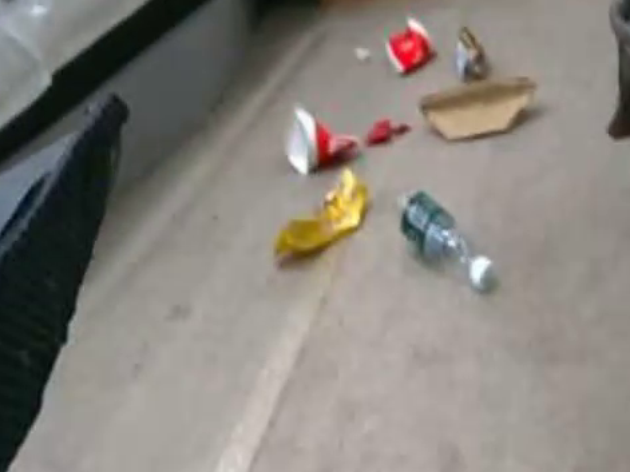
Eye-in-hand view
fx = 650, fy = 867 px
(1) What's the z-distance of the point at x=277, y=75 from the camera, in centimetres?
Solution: About 163.6 centimetres from the camera.
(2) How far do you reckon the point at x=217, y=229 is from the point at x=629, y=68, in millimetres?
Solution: Approximately 707 millimetres.
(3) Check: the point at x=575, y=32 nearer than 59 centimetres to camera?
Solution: no
